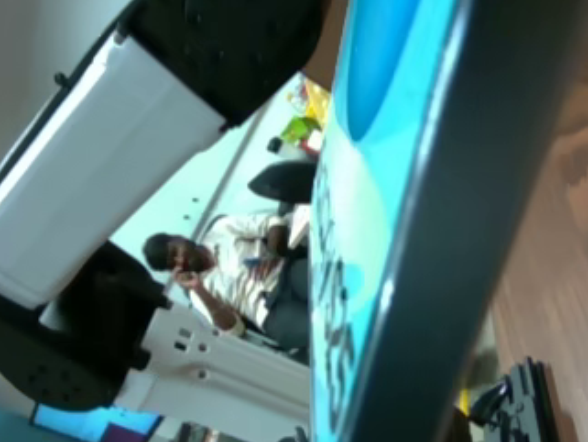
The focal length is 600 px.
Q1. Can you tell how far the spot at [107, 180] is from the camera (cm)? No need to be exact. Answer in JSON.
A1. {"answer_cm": 28}

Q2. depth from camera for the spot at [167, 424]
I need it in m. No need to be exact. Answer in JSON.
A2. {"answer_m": 1.83}

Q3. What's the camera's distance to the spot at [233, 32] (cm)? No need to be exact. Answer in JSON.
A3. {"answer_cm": 22}

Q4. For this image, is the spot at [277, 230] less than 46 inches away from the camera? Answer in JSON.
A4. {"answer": false}

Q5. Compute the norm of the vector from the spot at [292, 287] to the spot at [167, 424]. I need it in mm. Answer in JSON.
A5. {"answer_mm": 879}

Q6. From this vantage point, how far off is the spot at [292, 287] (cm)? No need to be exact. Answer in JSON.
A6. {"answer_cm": 254}

